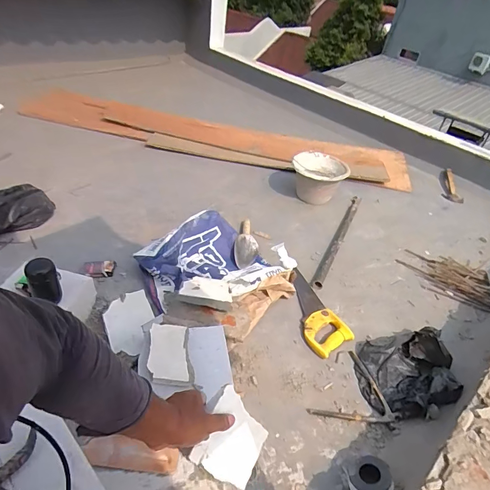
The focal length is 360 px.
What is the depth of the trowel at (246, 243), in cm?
133.9
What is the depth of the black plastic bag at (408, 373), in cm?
97.9
